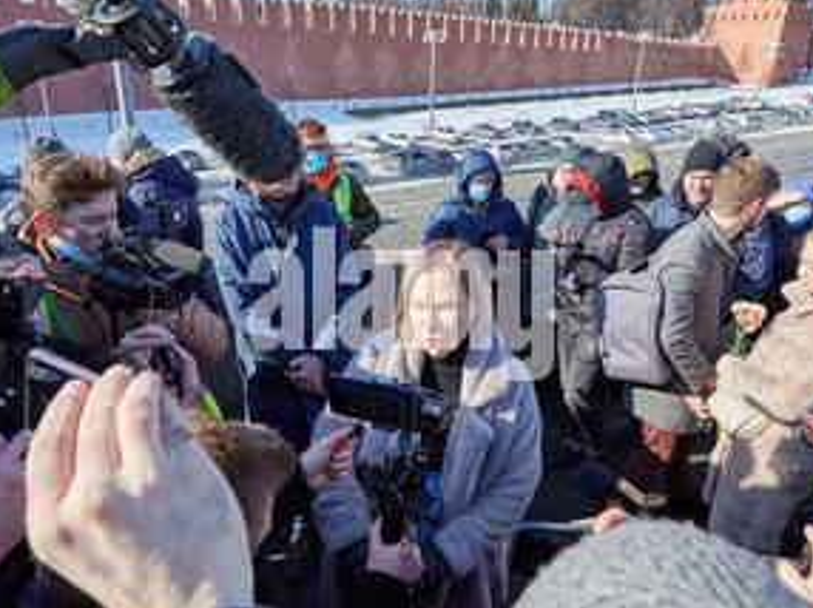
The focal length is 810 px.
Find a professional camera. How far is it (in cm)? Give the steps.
Position in the image: (407, 464)
Endpoints: (385, 382), (413, 524)
Size in the image = sqrt((413 - 385)^2 + (524 - 382)^2) = 145 px
Real size: about 22.5 cm
Distance = focal length * real size / size in the image = 810 * 22.5 / 145 = 125.7 cm
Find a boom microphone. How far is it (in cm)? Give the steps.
Position in the image: (228, 112)
Endpoints: (177, 58), (291, 174)
Size in the image = sqrt((291 - 177)^2 + (174 - 58)^2) = 163 px
Real size: about 19.4 cm
Distance = focal length * real size / size in the image = 810 * 19.4 / 163 = 96.4 cm
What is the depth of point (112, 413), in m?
0.722
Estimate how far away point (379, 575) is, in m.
1.213
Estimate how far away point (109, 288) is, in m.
1.411
